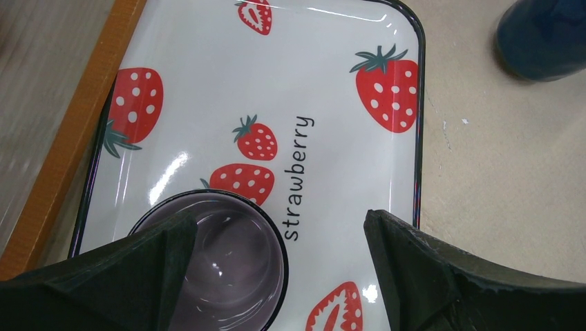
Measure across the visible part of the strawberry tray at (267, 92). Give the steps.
Actual span ≈ 26.9 cm
Edge pixels: (93, 156), (420, 169)
Span in pixels = sqrt((420 - 93)^2 + (169 - 156)^2) = 327 px
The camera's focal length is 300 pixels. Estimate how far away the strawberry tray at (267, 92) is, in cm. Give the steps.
Depth = focal length * actual span / span in pixels = 300 * 26.9 / 327 = 24.7 cm
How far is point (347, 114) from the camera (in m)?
0.268
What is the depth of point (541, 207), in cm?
27.5
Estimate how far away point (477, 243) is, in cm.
26.4
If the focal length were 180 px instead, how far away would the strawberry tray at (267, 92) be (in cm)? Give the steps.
Depth = focal length * actual span / span in pixels = 180 * 26.9 / 327 = 14.8 cm
